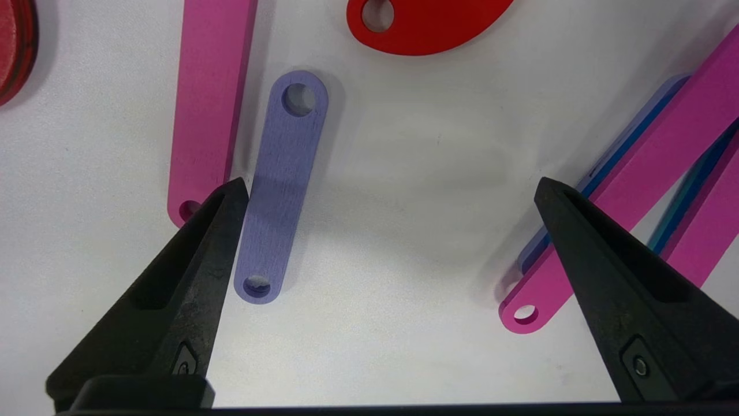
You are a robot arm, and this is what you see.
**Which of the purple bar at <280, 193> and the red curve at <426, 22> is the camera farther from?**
The purple bar, by depth.

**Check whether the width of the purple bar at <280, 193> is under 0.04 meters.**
Yes.

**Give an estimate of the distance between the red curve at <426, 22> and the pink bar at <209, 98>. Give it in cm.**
Somewhere around 6.9 centimeters.

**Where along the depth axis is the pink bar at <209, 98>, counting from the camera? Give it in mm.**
It's 113 millimeters away.

